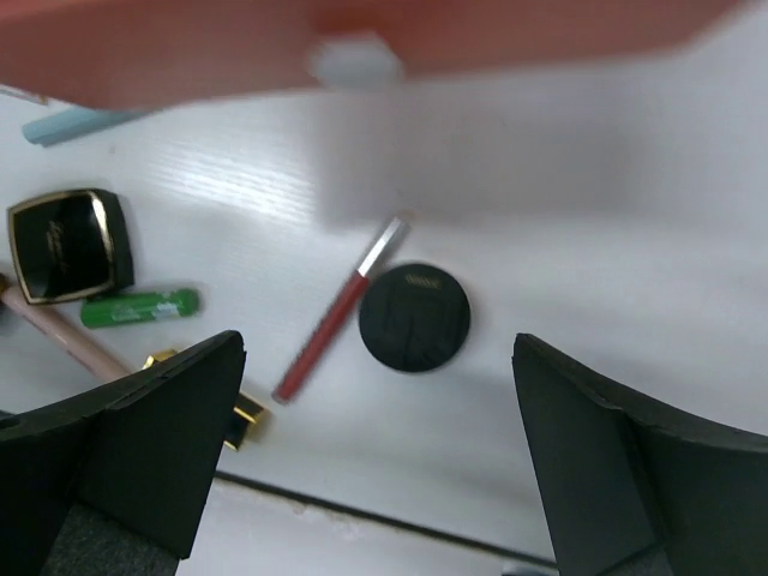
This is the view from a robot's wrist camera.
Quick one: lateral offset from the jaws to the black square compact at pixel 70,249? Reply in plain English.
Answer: For the black square compact at pixel 70,249: 19.0 centimetres left.
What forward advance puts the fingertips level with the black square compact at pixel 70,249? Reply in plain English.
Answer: Still 11.4 centimetres.
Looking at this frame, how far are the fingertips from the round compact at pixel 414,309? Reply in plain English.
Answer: Distance is 10.9 centimetres.
